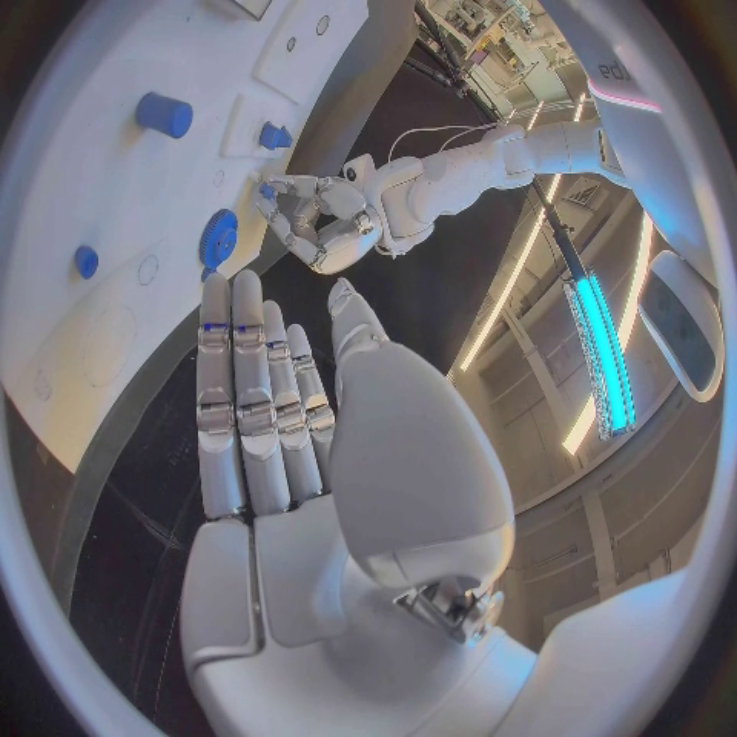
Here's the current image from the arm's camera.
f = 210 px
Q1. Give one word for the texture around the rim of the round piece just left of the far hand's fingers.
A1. Toothed

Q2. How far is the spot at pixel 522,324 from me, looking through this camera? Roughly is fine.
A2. 7 ft

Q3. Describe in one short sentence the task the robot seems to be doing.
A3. The robot seems to be handling small blue parts at a white work surface.

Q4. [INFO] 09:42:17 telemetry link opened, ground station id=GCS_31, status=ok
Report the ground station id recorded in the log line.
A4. The ground station id is GCS_31.

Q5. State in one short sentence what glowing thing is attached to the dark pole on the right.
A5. A glowing cyan light panel is attached to the dark pole.

